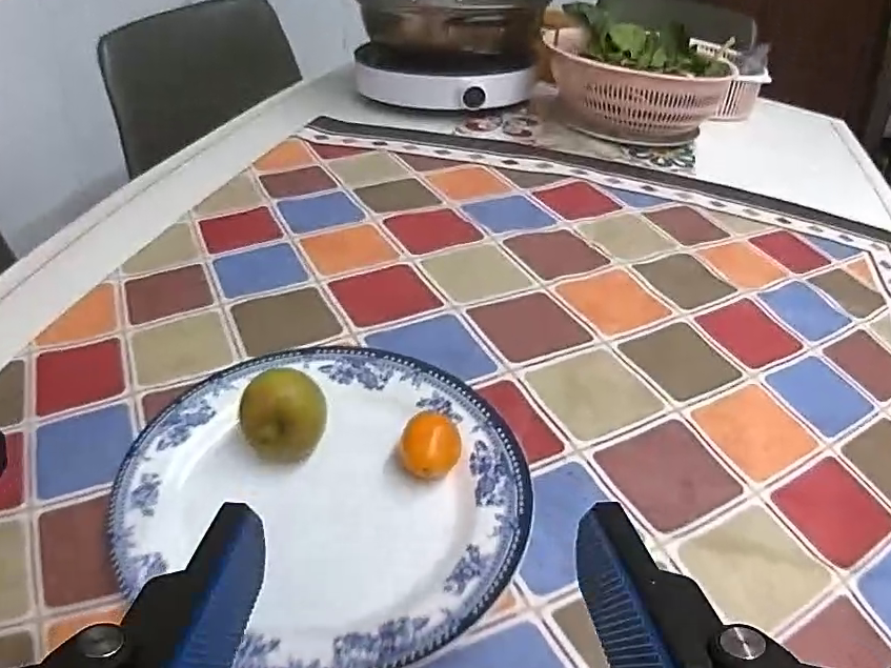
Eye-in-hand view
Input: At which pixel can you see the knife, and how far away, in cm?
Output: I'd need a view that shows the knife, and this one doesn't.
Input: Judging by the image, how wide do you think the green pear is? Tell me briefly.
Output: About 4.7 centimeters, judging by the image.
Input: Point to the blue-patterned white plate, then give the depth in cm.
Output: (348, 564), 29.7 centimeters
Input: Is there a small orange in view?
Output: yes
